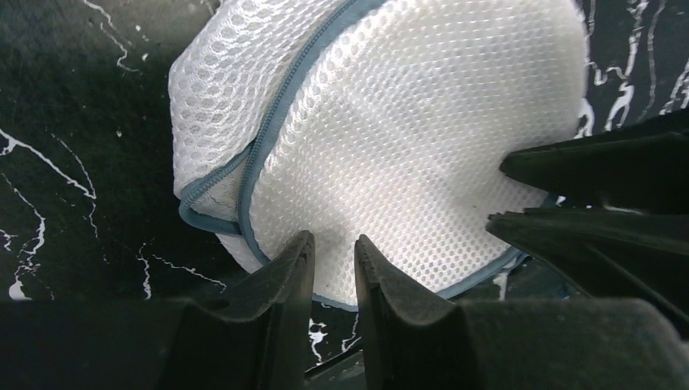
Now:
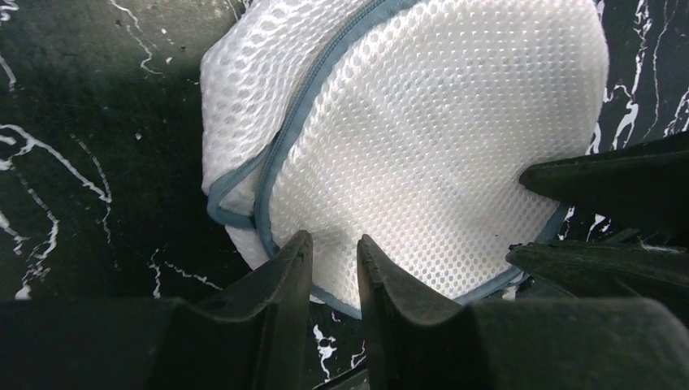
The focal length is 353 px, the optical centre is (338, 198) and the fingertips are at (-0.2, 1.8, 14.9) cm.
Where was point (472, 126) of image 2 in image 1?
[456, 117]
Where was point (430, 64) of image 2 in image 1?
[406, 60]
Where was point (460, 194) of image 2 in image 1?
[450, 185]
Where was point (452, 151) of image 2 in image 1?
[438, 143]
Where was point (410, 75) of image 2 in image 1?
[388, 73]
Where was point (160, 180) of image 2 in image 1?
[143, 176]
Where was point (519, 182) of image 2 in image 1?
[501, 169]
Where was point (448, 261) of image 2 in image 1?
[441, 250]
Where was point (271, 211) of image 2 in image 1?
[252, 218]
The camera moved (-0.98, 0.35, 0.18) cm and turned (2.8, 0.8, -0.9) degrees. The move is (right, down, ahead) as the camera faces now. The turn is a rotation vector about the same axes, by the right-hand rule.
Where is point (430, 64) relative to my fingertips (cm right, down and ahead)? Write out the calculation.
In image 1: (406, 60)
Lens distortion: small
Corrected for the turn = (406, 60) rotated by (-2.8, -0.8, 0.9) degrees = (402, 81)
Disparity in x = 402 - 430 = -28 px
Pixels from centre = 402 - 338 = 64 px
Depth = (focal length * move right - pixels from centre * move ahead) / disparity = (353 * (-0.98) - 64 * 0.18) / (-28) = (-345.94 - 11.52) / (-28) = -357.46 / (-28) = 12.8 cm
Right of the camera = (x - centre x) * depth / focal length = (430 - 338) * 12.8 / 353 = 3.3 cm
Down from the camera = (y - centre y) * depth / focal length = (64 - 198) * 12.8 / 353 = -4.9 cm
Offset = (right, down, depth) - fingertips = (3.3, -4.9, 12.8) - (-0.2, 1.8, 14.9) = (3.5, -6.7, -2.1) cm
Between the fingers? no
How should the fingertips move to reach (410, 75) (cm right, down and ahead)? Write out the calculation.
In image 1: (388, 73)
Lens distortion: small
Corrected for the turn = (388, 73) rotated by (-2.8, -0.8, 0.9) degrees = (384, 93)
Disparity in x = 384 - 410 = -26 px
Pixels from centre = 384 - 338 = 46 px
Depth = (focal length * move right - pixels from centre * move ahead) / disparity = (353 * (-0.98) - 46 * 0.18) / (-26) = (-345.94 - 8.28) / (-26) = -354.22 / (-26) = 13.6 cm
Right of the camera = (x - centre x) * depth / focal length = (410 - 338) * 13.6 / 353 = 2.8 cm
Down from the camera = (y - centre y) * depth / focal length = (75 - 198) * 13.6 / 353 = -4.7 cm
Offset = (right, down, depth) - fingertips = (2.8, -4.7, 13.6) - (-0.2, 1.8, 14.9) = (3.0, -6.5, -1.3) cm
Between the fingers? no
